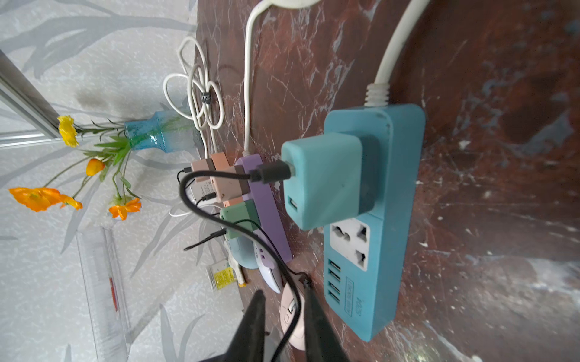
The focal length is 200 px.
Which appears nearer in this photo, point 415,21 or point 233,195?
point 415,21

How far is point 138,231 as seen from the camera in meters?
0.696

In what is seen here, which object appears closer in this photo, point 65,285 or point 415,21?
point 415,21

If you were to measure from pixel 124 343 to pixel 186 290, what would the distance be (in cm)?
19.9

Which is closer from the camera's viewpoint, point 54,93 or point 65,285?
point 54,93

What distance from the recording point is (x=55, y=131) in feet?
1.967

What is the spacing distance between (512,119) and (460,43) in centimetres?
3.9

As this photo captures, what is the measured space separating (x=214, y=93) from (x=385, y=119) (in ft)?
1.369

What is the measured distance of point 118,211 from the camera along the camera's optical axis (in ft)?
1.845

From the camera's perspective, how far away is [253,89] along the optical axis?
280mm

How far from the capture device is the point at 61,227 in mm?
616

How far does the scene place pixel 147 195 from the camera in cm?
72.7

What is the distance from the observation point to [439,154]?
11.2 centimetres

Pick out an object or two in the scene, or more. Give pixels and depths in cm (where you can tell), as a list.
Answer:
- teal USB charger (326, 178): 9.5 cm
- black cable (294, 291)
- purple power strip (266, 201): 30.0 cm
- teal power strip (399, 218): 12.5 cm
- green adapter (234, 213): 27.5 cm

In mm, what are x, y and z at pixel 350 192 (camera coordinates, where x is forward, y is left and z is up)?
(102, -34, -5)

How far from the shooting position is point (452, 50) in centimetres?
9.8

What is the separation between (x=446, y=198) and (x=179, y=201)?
812mm

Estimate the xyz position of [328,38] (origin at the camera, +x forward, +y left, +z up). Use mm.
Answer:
(157, -35, 103)
